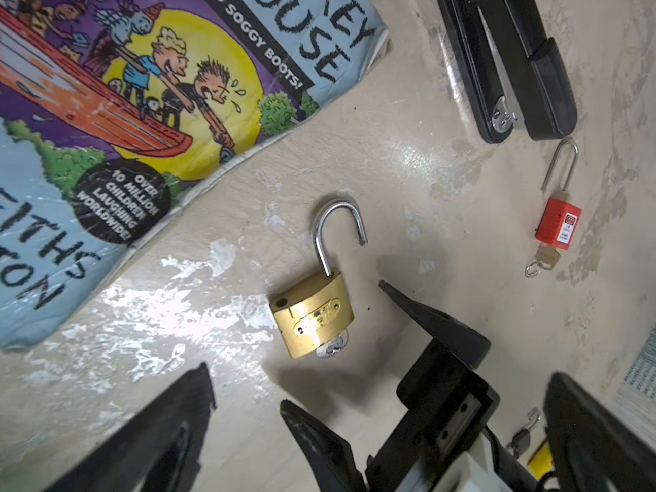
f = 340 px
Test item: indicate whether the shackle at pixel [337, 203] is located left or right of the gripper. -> left
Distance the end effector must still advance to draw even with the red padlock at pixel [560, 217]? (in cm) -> around 24.6cm
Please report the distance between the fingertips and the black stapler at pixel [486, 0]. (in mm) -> around 209mm
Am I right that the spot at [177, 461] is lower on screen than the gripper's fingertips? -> yes
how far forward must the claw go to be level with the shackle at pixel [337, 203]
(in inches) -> around 5.4in
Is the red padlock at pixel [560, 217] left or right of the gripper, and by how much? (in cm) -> right 19.6cm
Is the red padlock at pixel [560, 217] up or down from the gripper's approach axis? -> down
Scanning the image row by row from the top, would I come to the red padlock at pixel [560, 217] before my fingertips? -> yes
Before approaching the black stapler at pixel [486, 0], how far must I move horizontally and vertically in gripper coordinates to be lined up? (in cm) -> right 6.9cm, then up 9.5cm
